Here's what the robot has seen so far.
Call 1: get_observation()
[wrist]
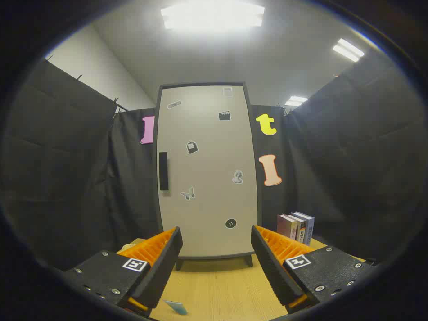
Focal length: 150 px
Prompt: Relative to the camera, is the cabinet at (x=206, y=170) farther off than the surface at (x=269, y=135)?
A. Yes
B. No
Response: B

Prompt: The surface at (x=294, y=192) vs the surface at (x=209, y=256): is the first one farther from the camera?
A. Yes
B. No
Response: A

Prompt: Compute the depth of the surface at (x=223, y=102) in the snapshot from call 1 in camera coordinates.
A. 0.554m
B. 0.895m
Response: A

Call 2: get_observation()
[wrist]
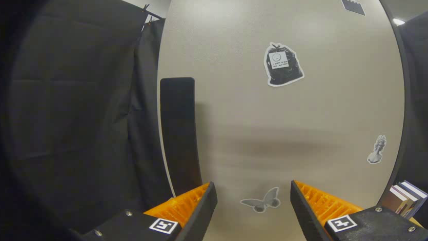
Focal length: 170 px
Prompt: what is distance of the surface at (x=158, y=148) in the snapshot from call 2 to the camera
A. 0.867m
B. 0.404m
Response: A

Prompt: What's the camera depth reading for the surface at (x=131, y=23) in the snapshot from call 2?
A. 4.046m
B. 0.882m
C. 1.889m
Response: B

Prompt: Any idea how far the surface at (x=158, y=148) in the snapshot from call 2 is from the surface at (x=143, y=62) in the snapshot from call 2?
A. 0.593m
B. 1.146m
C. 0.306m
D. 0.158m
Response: A

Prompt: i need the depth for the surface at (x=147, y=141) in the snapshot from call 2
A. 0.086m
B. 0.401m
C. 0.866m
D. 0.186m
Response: C

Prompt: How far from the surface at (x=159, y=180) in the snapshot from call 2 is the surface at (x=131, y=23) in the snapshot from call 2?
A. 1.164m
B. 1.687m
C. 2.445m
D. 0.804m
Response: A

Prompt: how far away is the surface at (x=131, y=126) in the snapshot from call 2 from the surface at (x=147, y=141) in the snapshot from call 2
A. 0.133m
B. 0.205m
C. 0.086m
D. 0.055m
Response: A

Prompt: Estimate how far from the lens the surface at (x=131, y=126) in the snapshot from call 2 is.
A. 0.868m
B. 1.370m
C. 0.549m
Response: A

